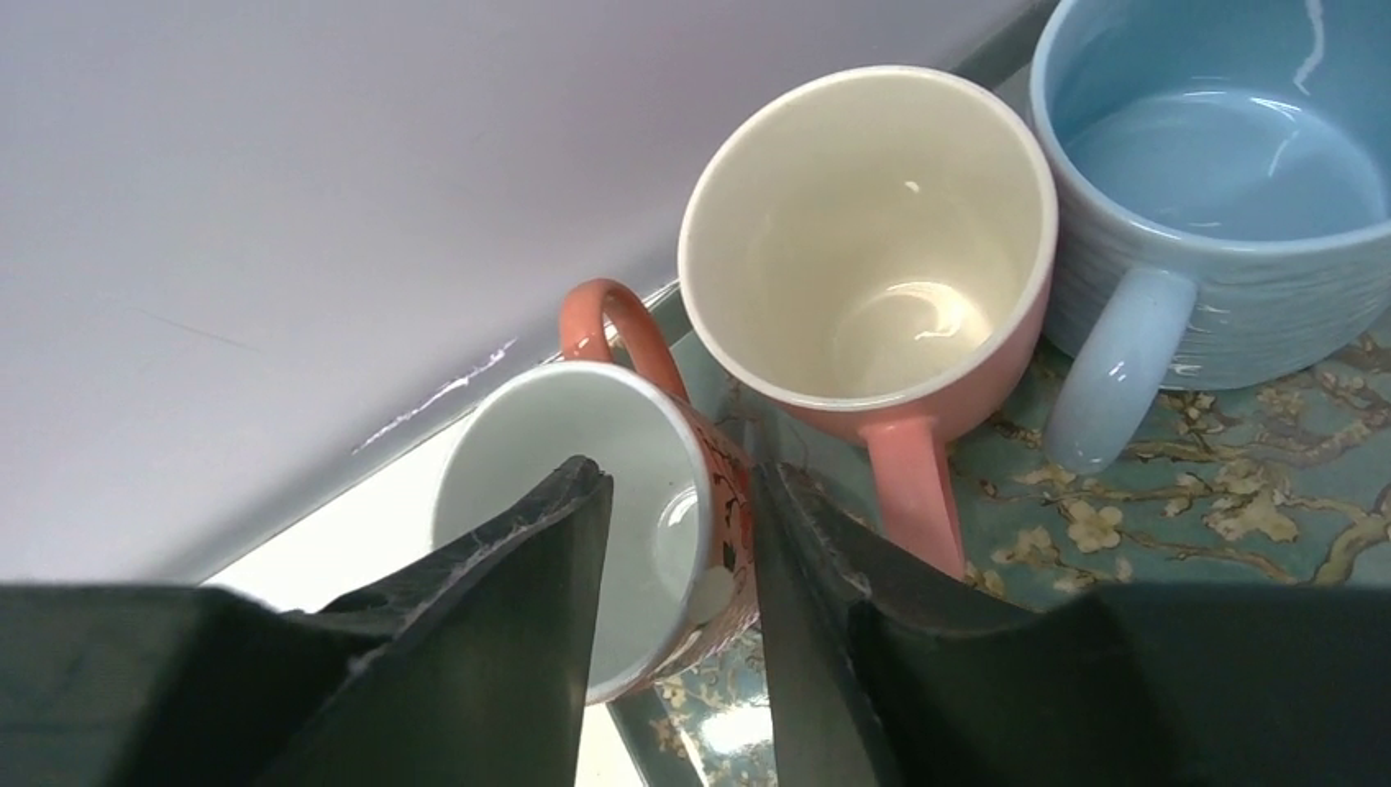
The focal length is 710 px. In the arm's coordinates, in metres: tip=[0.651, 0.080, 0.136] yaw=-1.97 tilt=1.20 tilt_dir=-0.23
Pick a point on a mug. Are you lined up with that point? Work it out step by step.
Mug: pixel (866, 241)
Spot straight below the gripper: (691, 481)
Gap right in the picture ≈ 0.034 m
Gap up in the picture ≈ 0.079 m
Picture right, in the arm's axes = (cos(yaw), sin(yaw)) = (cos(-1.97), sin(-1.97)) = (-0.389, -0.921)
Picture up, in the arm's axes = (-sin(yaw), cos(yaw)) = (0.921, -0.389)
Move = gap right × picture right + gap up × picture up = 0.034 × (-0.389, -0.921) + 0.079 × (0.921, -0.389) = (0.060, -0.062) m
Goal = tip + move = (0.651, 0.080) + (0.060, -0.062) = (0.711, 0.018) m
Length of the move = √(0.060² + (-0.062)²) = 0.086 m
Lined up (within 0.02 m)? 0.086 ≥ 0.02, so no
